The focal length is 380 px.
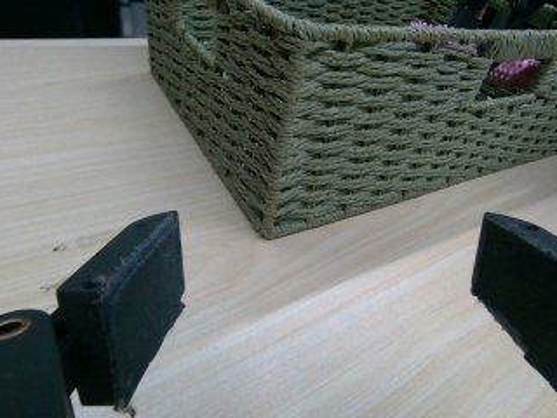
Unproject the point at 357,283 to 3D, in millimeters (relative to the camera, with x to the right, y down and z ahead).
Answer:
(46, 43, 217)

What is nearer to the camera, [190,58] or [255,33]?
[255,33]

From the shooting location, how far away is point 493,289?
90 mm

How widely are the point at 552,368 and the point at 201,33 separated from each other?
377 mm

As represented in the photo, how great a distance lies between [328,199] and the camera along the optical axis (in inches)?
9.28

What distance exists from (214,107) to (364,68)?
108mm

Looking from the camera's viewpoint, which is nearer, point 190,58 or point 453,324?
point 453,324

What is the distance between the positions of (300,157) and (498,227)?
5.05 inches

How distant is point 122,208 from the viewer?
0.775ft

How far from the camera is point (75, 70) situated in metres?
0.364

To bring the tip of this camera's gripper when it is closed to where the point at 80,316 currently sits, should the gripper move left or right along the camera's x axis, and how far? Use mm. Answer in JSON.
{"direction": "left", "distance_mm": 49}

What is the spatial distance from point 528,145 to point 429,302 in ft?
0.711

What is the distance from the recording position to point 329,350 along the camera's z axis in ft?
0.599

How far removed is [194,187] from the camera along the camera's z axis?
260mm

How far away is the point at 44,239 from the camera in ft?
0.691

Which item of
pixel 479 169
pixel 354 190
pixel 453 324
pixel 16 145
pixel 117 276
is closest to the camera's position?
pixel 117 276

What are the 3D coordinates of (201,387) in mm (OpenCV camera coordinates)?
(-33, 76, 162)

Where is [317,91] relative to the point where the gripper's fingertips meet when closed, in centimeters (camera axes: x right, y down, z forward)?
(0.4, -6.5, 7.1)

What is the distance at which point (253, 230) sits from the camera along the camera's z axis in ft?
0.777

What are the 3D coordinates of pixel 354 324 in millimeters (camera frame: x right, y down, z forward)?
(40, 60, 195)

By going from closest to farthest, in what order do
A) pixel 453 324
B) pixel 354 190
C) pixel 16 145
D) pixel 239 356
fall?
pixel 239 356 < pixel 453 324 < pixel 354 190 < pixel 16 145

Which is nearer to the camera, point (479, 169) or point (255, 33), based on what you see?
point (255, 33)

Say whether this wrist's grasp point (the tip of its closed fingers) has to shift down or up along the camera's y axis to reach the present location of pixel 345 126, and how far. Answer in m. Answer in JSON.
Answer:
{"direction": "up", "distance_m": 0.053}

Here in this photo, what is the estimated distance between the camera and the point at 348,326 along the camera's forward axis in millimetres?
194

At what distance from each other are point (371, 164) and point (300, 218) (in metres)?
0.057

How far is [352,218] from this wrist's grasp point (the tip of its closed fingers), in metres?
0.151

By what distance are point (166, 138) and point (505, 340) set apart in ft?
0.875
